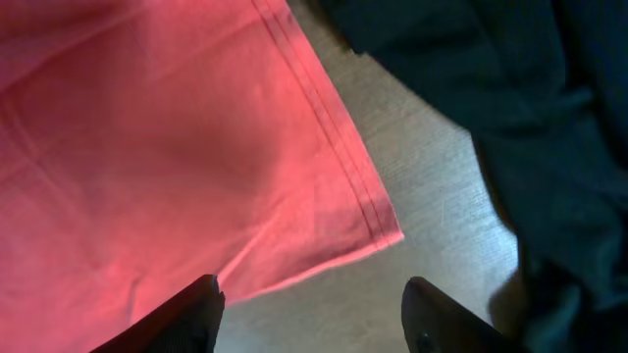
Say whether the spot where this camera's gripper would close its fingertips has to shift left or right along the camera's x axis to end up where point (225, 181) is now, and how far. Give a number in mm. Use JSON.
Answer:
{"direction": "left", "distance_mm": 48}

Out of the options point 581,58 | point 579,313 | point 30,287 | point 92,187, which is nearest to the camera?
point 581,58

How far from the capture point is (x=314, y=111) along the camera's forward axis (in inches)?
6.48

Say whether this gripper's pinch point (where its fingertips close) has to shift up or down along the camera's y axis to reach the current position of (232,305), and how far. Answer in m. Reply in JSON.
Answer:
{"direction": "down", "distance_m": 0.046}

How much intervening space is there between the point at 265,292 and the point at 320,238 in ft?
0.16

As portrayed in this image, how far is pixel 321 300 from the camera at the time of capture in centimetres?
19.0

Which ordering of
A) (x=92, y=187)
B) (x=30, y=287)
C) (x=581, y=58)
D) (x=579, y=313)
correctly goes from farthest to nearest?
1. (x=30, y=287)
2. (x=92, y=187)
3. (x=579, y=313)
4. (x=581, y=58)

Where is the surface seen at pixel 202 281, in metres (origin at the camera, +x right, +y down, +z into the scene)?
(-0.029, 0.029, 0.086)

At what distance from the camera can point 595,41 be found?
5.26 inches

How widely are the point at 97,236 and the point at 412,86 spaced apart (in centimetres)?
20.2

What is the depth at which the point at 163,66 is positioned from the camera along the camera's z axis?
16.7 cm

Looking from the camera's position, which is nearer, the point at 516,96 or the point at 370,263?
the point at 516,96

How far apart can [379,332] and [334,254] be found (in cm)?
5.9

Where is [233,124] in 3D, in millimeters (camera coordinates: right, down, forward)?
(-42, -28, 170)

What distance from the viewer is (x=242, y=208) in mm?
180

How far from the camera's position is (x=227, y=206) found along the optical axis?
18.1 centimetres

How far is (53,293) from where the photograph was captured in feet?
0.68

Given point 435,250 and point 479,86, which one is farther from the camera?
point 435,250

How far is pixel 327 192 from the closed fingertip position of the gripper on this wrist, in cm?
8.3

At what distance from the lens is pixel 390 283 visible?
0.599 ft

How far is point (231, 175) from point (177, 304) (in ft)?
0.36

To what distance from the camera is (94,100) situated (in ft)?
0.57

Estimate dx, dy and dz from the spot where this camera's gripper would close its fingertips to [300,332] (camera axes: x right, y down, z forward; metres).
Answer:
(-0.006, 0.062, 0.101)

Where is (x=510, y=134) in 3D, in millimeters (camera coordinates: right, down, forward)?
(94, -19, 149)

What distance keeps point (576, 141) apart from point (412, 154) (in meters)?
0.07

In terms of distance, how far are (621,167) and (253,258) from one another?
18.7cm
